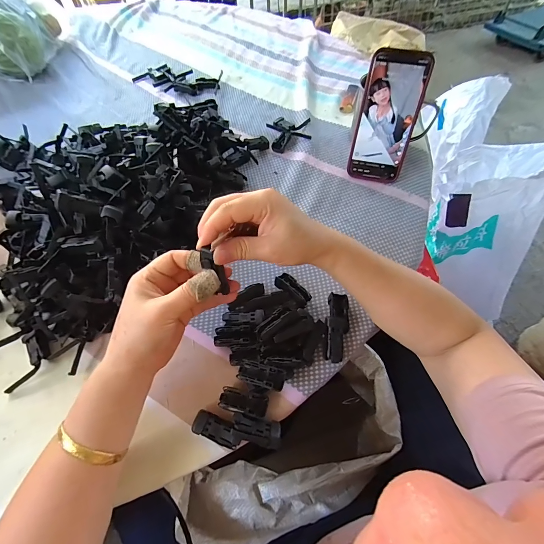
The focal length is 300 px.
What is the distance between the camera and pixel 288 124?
1.679ft

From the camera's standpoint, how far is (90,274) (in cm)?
32.0

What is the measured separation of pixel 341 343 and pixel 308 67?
0.578m

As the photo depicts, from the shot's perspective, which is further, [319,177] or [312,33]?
[312,33]

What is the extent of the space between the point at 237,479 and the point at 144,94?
70.8cm

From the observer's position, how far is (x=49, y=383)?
0.318 m

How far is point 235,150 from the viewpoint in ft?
1.565

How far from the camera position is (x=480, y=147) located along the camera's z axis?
91.9 cm

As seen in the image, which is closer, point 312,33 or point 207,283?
point 207,283

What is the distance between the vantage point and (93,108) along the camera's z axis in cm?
58.0

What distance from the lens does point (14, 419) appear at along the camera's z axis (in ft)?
0.983

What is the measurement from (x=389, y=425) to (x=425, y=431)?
51 millimetres

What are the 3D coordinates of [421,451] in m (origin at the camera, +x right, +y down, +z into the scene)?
(0.219, 0.264, 0.442)

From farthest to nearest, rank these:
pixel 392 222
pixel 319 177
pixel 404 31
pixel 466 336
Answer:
pixel 404 31 → pixel 319 177 → pixel 392 222 → pixel 466 336

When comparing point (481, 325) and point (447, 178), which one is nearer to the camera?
point (481, 325)

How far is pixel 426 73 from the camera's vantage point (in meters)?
0.383

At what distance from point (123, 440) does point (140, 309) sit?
0.372ft

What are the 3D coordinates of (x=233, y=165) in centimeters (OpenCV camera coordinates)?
(-5.9, -16.4, 46.4)

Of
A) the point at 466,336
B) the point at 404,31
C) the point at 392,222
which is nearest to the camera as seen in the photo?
the point at 466,336

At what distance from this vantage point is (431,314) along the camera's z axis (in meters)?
0.314

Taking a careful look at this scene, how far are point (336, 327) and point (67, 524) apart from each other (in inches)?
10.81

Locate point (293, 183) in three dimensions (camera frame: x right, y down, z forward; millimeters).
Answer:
(33, -133, 453)

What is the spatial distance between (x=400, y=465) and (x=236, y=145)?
0.558 m
